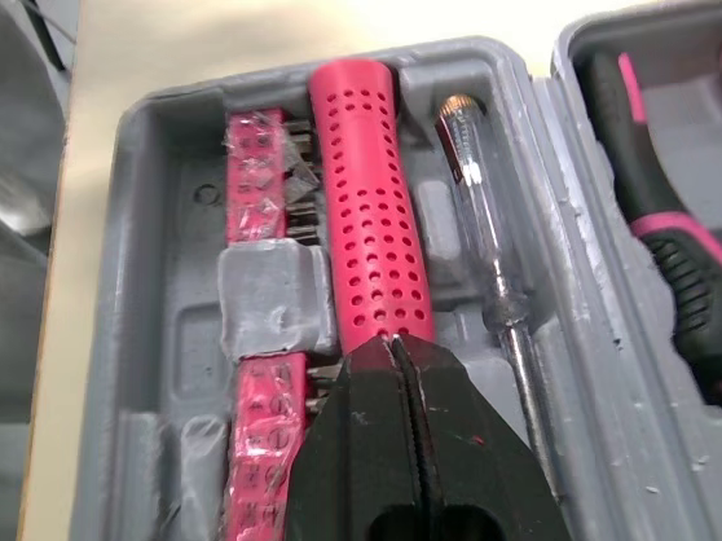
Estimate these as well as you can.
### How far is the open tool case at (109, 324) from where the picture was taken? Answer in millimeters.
129mm

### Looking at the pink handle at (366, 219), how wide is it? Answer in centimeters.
2.2cm

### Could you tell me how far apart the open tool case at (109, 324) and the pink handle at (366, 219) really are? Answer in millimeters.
71mm

